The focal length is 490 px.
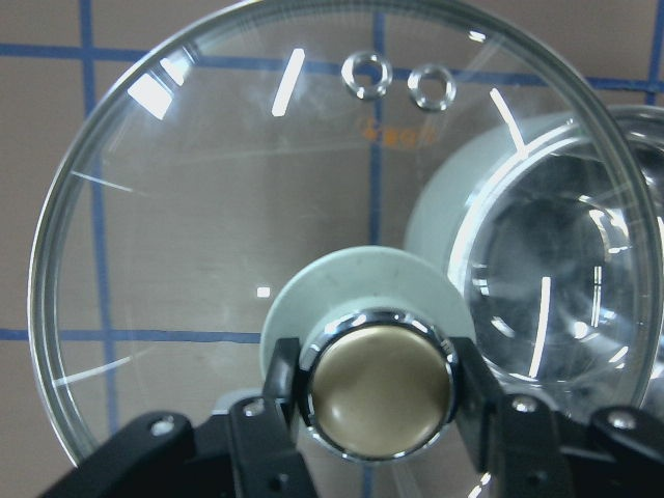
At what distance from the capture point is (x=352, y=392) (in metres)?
0.132

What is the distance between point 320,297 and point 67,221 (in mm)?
104

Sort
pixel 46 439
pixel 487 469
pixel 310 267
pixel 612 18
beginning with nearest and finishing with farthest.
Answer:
1. pixel 487 469
2. pixel 310 267
3. pixel 612 18
4. pixel 46 439

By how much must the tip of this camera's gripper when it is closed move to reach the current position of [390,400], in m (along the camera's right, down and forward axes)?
(0.002, 0.003, -0.027)

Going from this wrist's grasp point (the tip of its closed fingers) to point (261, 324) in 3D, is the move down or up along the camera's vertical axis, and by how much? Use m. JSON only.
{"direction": "down", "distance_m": 0.031}

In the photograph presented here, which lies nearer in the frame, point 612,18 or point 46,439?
point 612,18

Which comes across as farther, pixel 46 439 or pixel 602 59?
pixel 46 439

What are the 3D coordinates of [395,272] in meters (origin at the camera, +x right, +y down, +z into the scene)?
(0.018, 0.008, 0.158)

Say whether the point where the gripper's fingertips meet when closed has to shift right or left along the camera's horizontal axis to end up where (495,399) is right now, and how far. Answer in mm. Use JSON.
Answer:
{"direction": "right", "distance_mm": 25}

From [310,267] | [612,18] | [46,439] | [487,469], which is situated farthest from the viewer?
[46,439]

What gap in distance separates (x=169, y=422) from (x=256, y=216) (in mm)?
329

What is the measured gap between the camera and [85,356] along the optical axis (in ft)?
1.432

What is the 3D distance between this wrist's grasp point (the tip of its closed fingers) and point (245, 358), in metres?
0.310

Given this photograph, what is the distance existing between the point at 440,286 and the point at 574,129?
0.099m

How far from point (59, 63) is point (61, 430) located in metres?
0.319

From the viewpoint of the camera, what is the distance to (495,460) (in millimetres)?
91

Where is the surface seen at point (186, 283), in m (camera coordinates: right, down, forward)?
(-0.138, 0.033, 0.433)

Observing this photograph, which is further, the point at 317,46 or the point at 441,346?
the point at 317,46

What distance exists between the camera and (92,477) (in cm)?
8.7

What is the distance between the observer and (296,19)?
0.589 feet

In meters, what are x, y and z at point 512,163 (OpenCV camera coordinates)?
(0.087, -0.042, 0.245)

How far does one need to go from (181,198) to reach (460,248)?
0.817ft

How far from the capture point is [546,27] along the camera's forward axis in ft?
1.315

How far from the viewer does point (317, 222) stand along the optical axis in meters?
0.425

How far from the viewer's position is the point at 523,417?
0.104 m

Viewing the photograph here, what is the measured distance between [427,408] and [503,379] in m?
0.158

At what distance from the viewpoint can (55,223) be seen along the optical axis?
0.595 feet
